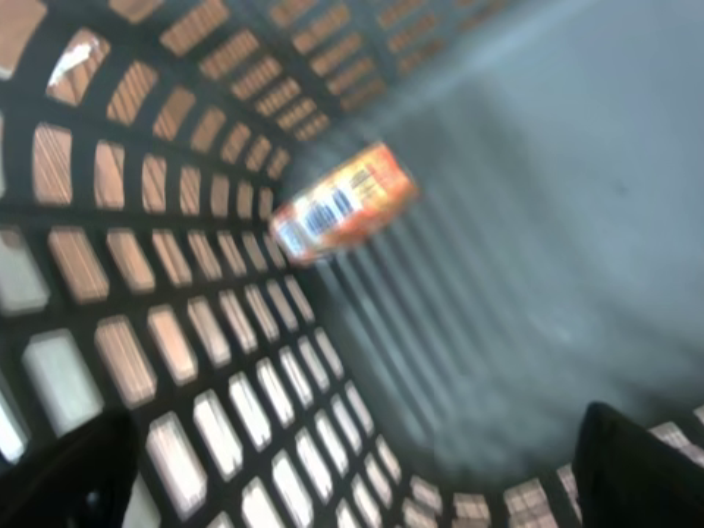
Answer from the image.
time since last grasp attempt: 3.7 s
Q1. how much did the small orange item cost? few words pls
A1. Can't tell from the photo.

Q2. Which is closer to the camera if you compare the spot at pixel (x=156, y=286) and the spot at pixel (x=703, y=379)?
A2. The spot at pixel (x=156, y=286)

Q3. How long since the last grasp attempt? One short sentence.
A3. It's been 3.7 s since the last grasp attempt.

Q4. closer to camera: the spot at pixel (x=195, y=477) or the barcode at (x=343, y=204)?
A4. The spot at pixel (x=195, y=477)

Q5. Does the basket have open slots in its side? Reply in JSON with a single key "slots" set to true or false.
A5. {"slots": true}

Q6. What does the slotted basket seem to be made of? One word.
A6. Plastic

